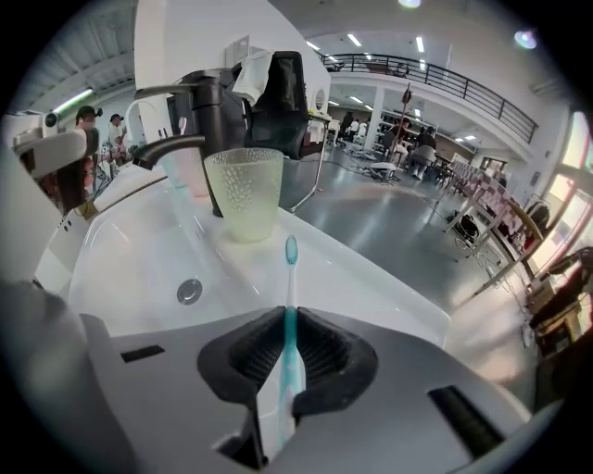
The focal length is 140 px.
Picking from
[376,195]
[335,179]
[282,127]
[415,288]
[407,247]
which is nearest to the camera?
[415,288]

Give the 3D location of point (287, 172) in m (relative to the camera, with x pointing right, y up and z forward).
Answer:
(-0.071, 0.855, 1.659)

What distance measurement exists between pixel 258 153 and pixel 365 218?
112.0 centimetres

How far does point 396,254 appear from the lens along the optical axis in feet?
2.693

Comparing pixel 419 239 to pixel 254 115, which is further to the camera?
pixel 419 239

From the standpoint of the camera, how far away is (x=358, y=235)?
3.015 ft

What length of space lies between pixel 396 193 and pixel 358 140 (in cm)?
391.5

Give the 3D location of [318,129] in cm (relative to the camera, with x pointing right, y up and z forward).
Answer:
(18.4, 82.0, 86.1)

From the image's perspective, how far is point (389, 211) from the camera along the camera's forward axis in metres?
1.201

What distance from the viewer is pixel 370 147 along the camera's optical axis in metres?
3.863

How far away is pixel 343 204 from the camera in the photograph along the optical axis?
47.43 inches

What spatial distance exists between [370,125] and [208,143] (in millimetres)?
5567

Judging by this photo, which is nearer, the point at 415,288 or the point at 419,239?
the point at 415,288

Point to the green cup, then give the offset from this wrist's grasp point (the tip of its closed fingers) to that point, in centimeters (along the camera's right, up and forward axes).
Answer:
[246, 193], offset (-3.8, 9.7, 1.9)

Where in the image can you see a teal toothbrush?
(292, 279)

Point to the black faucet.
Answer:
(211,116)

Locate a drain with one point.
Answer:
(190,292)

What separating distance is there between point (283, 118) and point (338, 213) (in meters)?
0.792

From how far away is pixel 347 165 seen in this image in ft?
7.159

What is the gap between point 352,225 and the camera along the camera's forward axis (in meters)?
0.993

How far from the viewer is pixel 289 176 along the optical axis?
5.118ft
